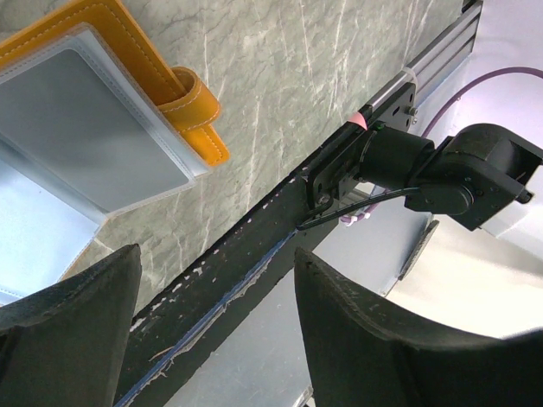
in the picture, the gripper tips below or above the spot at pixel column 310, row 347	above
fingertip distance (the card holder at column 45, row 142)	0.085 meters
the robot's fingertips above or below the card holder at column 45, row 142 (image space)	below
